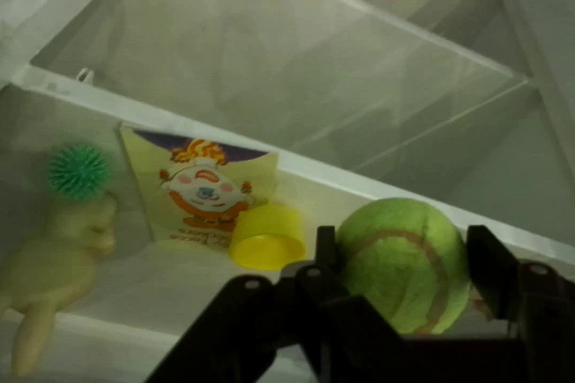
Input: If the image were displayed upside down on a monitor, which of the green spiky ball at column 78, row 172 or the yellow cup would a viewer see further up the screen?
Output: the yellow cup
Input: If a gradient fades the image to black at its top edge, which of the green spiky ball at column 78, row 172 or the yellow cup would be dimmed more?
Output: the green spiky ball
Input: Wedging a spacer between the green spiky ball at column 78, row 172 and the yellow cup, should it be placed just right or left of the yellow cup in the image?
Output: left
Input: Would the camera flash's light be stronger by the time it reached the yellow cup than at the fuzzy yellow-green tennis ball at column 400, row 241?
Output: no
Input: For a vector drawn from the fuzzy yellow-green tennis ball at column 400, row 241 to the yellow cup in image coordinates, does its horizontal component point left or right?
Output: left
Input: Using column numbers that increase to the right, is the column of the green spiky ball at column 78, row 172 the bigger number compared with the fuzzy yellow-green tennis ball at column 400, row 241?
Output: no
